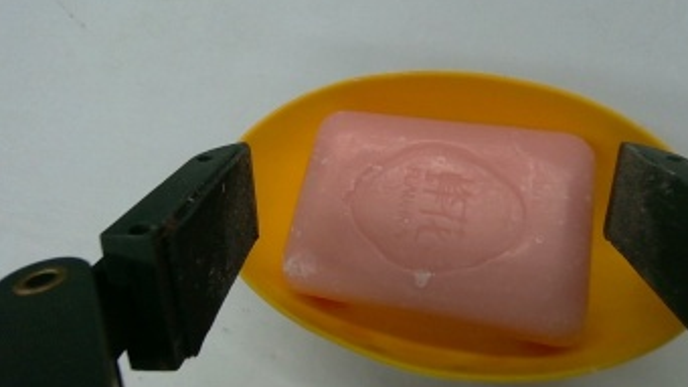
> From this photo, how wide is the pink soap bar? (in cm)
Roughly 4.8 cm.
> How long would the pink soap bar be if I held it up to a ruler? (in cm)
Roughly 7.3 cm.
